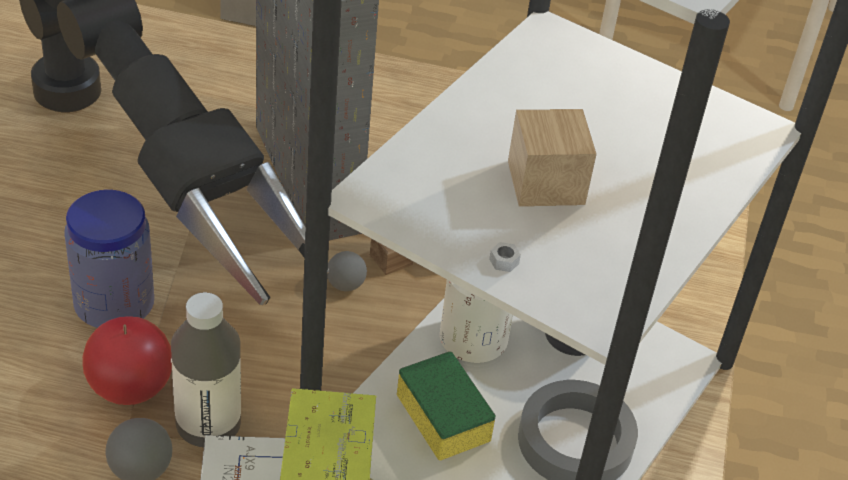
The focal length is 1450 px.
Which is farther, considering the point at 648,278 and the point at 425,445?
the point at 425,445

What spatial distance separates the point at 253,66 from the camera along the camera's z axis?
5.541ft

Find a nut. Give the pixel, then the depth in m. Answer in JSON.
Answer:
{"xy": [507, 252], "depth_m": 1.069}

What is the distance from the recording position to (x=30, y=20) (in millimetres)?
1539

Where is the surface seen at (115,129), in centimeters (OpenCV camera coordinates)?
(-33.8, -12.1, 159.1)

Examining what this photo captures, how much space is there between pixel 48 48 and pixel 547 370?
0.641 metres

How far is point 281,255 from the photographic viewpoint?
1.473m

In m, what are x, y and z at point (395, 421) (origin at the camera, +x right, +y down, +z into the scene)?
(-0.026, 0.165, 1.324)

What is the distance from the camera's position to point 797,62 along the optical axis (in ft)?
8.977

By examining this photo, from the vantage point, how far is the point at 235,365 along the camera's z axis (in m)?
1.242

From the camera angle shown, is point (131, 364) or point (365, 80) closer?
point (131, 364)

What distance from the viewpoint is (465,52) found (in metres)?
2.862

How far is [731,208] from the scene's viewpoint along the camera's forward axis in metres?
1.130

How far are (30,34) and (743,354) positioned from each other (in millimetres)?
1250

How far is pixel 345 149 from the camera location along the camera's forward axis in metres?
1.412

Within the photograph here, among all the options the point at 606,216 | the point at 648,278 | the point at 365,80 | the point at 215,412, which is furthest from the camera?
the point at 365,80

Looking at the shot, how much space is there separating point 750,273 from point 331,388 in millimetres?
400

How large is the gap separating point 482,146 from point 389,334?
0.312 m
